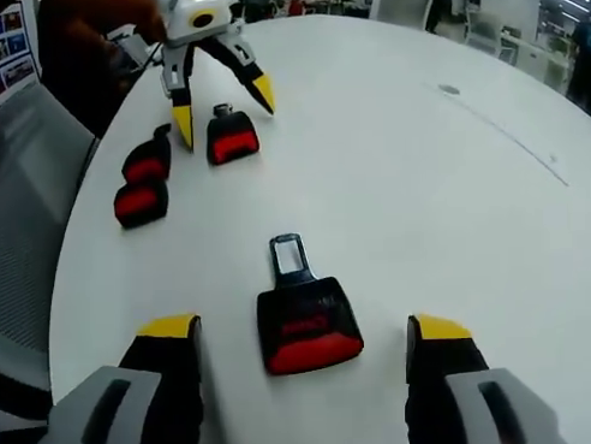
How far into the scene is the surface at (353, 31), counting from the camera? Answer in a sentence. In camera coordinates, the surface at (353, 31) has a depth of 29.5 inches.
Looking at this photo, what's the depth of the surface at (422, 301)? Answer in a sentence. From where the picture was taken, the surface at (422, 301) is about 5.6 inches away.
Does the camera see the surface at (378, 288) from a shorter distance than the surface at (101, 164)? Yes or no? Yes.
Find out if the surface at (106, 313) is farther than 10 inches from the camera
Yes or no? No.
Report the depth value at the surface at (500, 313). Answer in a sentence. The camera is separated from the surface at (500, 313) by 4.8 inches.
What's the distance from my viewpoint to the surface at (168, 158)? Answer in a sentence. The camera sees the surface at (168, 158) at a depth of 9.9 inches.
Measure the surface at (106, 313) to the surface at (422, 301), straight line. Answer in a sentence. Measured in 3D, the distance from the surface at (106, 313) to the surface at (422, 301) is 9.4 inches.
